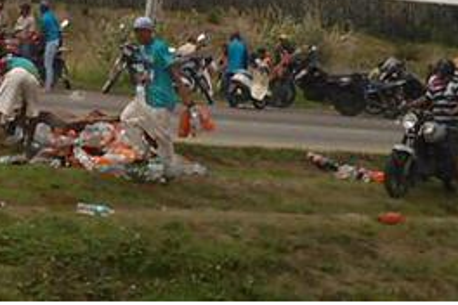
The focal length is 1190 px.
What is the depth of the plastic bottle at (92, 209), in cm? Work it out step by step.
Edges: (75, 208), (114, 212)
Actual span ≈ 33.8 cm
Span in the image = √((114 - 75)² + (212 - 208)²) = 39 px
Distance from the camera = focal length · actual span / span in the image = 1190 · 33.8 / 39 = 1031.3 cm
